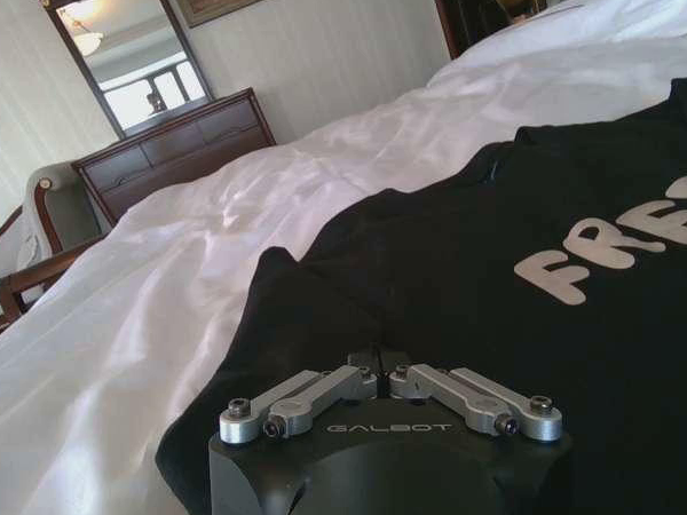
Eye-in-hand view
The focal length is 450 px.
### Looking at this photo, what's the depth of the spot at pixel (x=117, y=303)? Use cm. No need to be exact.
about 49 centimeters

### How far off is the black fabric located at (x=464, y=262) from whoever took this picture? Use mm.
about 281 millimeters

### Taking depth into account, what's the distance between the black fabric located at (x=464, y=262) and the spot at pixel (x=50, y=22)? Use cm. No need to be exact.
about 347 centimeters

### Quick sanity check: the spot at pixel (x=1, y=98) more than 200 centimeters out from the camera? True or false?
true

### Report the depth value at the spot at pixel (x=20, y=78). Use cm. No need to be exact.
about 285 centimeters

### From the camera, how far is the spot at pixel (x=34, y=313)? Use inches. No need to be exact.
about 21 inches

